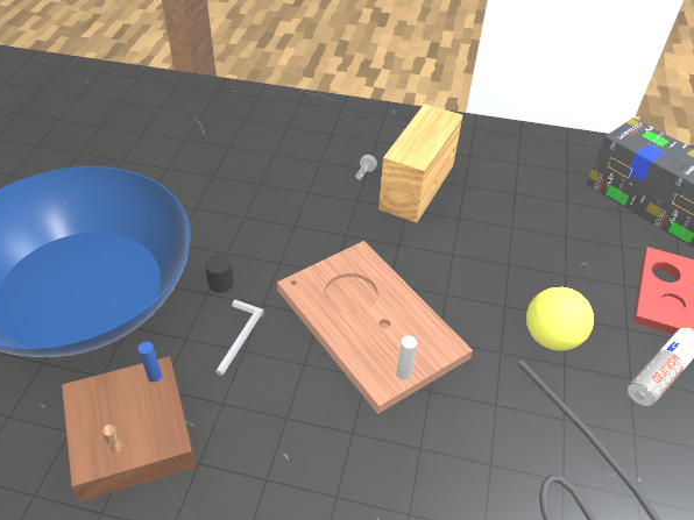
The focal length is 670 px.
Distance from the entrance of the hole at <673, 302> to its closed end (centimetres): 0.3
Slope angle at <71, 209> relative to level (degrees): 53
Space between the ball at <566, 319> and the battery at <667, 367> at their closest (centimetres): 3.7
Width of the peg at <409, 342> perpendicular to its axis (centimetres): 1.0
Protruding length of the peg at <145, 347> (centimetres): 3.0
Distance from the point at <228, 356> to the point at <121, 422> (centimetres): 8.2
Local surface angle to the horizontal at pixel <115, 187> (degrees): 62
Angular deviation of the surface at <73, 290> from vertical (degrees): 90
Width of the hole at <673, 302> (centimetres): 1.7
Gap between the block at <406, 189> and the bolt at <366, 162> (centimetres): 2.2
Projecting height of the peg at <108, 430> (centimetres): 2.0
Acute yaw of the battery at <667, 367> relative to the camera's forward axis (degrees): 44
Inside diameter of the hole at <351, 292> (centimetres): 3.8
